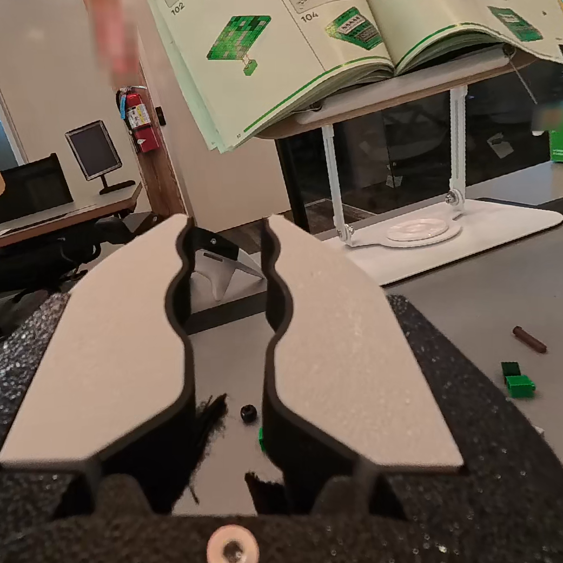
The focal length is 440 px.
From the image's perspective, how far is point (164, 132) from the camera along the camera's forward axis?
355.0cm

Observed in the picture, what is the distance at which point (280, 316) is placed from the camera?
0.099 m

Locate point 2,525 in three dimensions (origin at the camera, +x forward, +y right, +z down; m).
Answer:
(0.053, -0.036, 0.031)

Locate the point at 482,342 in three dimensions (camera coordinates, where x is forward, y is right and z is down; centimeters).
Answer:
(29.9, 12.3, 3.6)

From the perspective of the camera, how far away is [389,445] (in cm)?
7.0

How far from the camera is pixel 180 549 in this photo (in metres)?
0.051

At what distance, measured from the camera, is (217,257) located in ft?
1.452

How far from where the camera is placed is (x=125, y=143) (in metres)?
3.447

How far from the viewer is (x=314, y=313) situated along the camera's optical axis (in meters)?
0.092

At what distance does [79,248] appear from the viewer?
60.73 inches

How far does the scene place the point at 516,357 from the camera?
0.915ft

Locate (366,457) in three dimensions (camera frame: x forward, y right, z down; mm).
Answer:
(68, 11, 25)
